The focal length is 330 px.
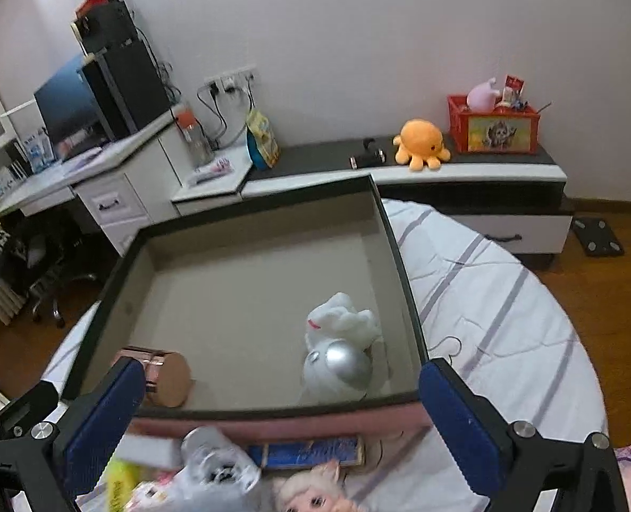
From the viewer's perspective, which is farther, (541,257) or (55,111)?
(55,111)

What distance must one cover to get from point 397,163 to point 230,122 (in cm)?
74.7

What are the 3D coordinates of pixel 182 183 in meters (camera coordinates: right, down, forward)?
(-0.548, -0.307, 1.262)

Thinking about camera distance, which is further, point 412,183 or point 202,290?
point 412,183

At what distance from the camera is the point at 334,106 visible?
1.232 metres

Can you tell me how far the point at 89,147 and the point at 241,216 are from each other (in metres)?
1.352

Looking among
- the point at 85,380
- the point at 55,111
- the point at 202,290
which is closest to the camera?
the point at 85,380

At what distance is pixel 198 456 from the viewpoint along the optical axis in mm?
161

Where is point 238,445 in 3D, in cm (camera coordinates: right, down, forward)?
(-5.0, 13.0, 19.3)

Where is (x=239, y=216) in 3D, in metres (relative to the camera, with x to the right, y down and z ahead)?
(-0.083, -0.043, 0.352)

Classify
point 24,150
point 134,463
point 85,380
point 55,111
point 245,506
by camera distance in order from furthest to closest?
point 24,150
point 55,111
point 85,380
point 134,463
point 245,506

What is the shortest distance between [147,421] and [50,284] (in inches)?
75.77

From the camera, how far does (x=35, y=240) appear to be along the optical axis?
1.301m

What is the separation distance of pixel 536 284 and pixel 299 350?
0.726 feet

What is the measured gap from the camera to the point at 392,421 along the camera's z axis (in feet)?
0.569

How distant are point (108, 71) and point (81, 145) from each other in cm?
62.4

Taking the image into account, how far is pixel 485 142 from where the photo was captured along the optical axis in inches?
39.47

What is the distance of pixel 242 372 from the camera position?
247 mm

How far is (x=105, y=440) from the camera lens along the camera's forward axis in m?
0.067

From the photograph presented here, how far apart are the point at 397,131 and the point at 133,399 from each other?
1357 mm

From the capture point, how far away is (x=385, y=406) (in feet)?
0.523

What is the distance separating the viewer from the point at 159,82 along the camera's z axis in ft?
3.743
